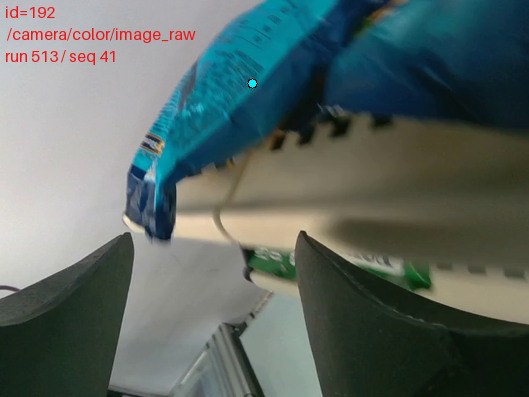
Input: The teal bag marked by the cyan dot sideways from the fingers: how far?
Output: right 1.9 cm
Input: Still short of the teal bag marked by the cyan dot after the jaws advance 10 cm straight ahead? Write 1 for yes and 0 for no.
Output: 0
